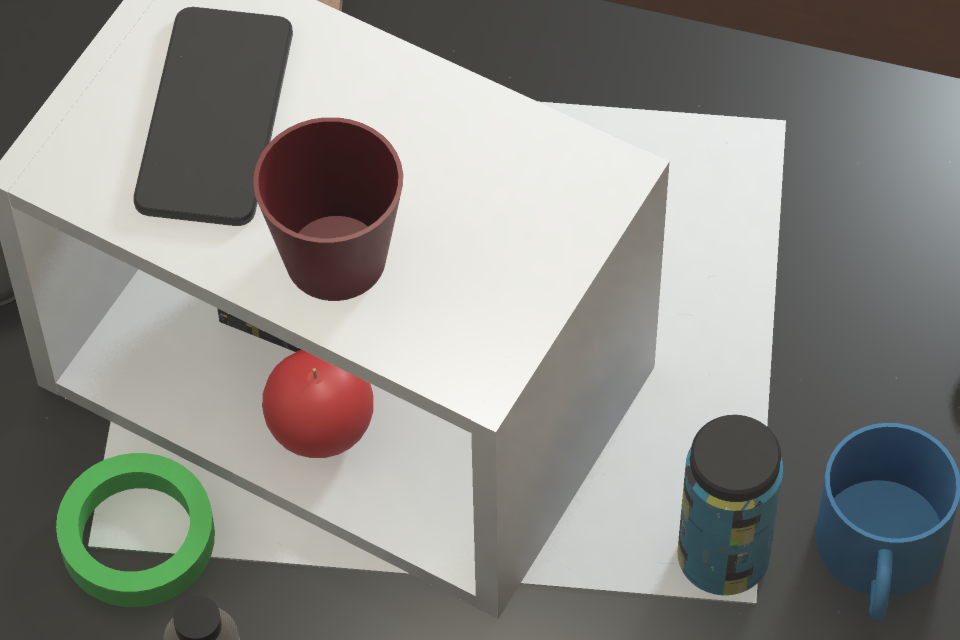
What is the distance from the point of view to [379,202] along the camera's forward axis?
1965 mm

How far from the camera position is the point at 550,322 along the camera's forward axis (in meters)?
1.96

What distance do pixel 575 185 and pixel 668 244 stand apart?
0.973ft

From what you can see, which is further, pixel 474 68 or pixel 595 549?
pixel 474 68

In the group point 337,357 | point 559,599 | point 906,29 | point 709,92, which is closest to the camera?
point 337,357

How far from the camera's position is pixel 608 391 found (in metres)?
2.15

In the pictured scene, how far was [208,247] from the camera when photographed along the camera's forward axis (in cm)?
199.2

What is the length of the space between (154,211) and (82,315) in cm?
23.8

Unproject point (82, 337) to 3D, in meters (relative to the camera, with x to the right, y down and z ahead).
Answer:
(-0.278, 0.012, 2.232)

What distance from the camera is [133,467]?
7.159ft

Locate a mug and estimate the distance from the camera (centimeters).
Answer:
(887, 511), 218.4 centimeters

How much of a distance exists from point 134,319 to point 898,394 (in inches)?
21.26

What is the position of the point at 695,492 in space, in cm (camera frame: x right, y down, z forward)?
(13.8, 11.1, 204.8)

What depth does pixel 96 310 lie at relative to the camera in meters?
2.23

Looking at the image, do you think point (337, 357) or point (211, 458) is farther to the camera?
point (211, 458)

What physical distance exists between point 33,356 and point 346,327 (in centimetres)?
33.5

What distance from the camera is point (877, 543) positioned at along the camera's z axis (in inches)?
82.32

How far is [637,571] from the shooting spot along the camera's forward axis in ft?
7.10
